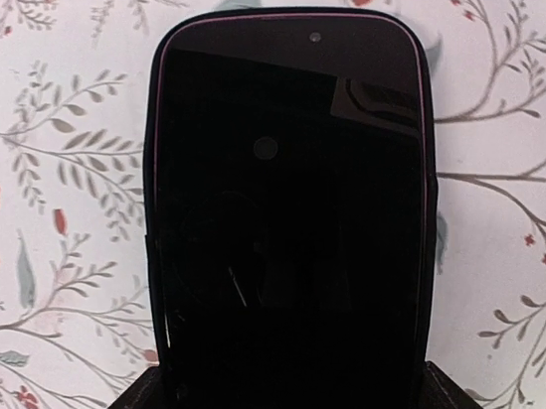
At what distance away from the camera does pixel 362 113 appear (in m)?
0.090

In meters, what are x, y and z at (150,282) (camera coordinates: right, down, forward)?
(-0.039, 0.025, 0.102)

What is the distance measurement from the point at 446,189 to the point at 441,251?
0.062 feet

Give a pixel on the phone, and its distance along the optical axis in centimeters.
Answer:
(285, 205), 9.2 centimeters

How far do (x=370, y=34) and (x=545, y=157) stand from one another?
0.071 m

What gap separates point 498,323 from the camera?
0.089 meters

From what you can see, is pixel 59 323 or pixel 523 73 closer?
pixel 523 73

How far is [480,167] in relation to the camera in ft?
0.295

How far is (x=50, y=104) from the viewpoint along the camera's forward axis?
10.7 centimetres

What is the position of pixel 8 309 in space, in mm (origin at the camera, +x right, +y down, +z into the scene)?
(-116, 44, 112)

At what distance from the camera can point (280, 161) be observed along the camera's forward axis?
0.092 m

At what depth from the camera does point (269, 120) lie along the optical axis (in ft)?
0.303

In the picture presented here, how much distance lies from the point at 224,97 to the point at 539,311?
0.411ft

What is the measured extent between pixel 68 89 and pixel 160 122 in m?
0.047

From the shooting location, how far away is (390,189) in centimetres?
8.9

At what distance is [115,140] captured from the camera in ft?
0.339
